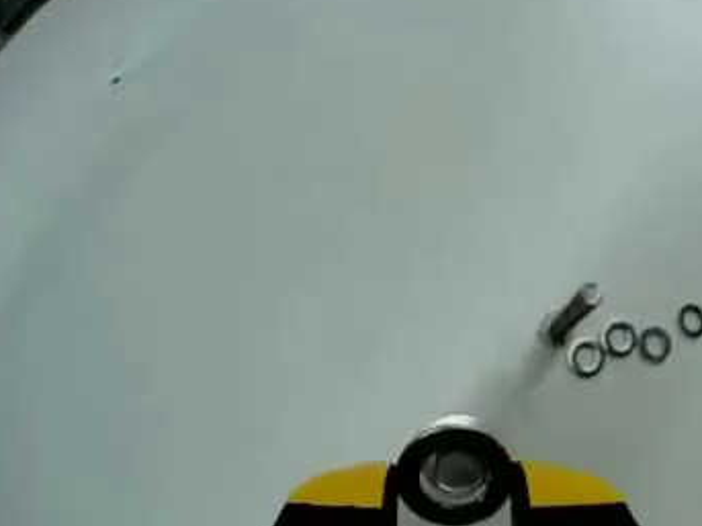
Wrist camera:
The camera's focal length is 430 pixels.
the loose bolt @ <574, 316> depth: 15.5 cm.
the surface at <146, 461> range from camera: 21.7 cm.
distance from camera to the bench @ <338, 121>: 27.1 cm.
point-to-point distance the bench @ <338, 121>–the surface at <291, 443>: 19.3 cm.
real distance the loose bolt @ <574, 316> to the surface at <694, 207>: 13.4 cm.
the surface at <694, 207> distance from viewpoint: 19.8 cm.
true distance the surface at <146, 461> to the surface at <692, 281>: 32.9 cm.
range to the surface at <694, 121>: 21.8 cm.
